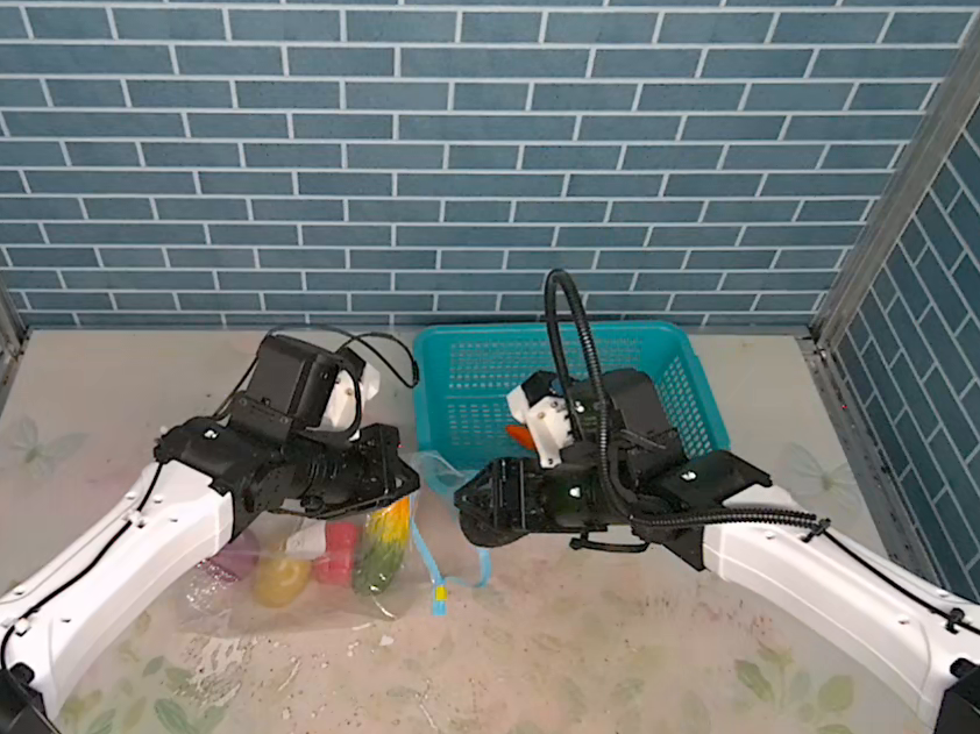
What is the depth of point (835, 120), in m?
1.016
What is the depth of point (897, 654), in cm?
48.6
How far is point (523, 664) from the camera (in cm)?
92.4
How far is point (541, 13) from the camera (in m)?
0.916
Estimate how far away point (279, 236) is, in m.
1.140
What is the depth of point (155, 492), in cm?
55.7
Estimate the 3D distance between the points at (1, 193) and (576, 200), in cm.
73.2
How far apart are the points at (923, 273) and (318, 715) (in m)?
0.902
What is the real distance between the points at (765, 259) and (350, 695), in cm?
80.7
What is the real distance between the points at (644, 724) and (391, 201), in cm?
67.7
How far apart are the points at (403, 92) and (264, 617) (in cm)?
61.3
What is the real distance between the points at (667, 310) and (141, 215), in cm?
75.0
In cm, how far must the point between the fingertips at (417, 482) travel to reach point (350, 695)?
25.2
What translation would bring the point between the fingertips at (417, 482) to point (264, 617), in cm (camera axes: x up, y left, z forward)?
-16.0, 16.4, 12.8
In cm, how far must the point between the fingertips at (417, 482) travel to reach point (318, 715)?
27.3
